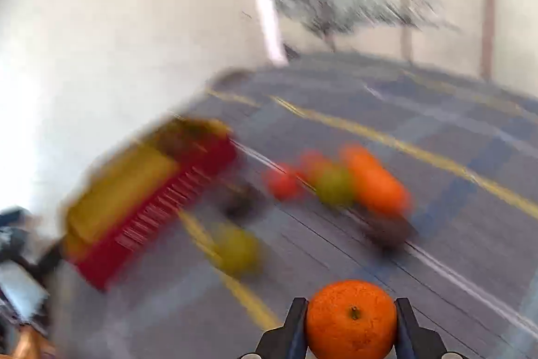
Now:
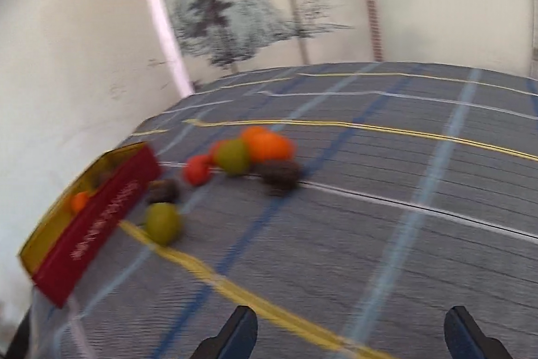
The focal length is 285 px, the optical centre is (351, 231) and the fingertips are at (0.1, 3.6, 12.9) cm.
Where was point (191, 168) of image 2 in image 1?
[276, 172]
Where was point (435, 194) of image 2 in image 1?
out of view
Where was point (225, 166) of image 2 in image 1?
[321, 190]
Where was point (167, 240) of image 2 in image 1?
[240, 272]
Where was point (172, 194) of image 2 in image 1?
[251, 202]
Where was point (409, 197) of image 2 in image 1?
[517, 304]
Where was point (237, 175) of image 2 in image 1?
[331, 205]
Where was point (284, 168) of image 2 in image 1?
[393, 222]
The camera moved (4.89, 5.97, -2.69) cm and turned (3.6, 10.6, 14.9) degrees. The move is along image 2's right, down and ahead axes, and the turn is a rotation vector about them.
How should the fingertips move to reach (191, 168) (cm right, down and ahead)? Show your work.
Match in image 1: (276, 172)
Lens distortion: too large to triangulate
Depth by eye ~ 25.4 cm
Right of the camera ~ -16.5 cm
Down from the camera ~ -6.5 cm
From the fingertips = (right, down, depth) - fingertips = (-16.5, -6.5, 25.4) - (0.1, 3.6, 12.9) = (-16.6, -10.1, 12.5) cm
Between the fingers? no
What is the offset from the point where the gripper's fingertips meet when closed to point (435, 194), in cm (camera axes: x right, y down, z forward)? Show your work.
Match in image 1: out of view, so can't triangulate
Depth by eye ~ 20.5 cm
Right of the camera ~ 6.3 cm
Down from the camera ~ -2.8 cm
From the fingertips = (right, down, depth) - fingertips = (6.3, -2.8, 20.5) - (0.1, 3.6, 12.9) = (6.2, -6.4, 7.6) cm
Between the fingers? no
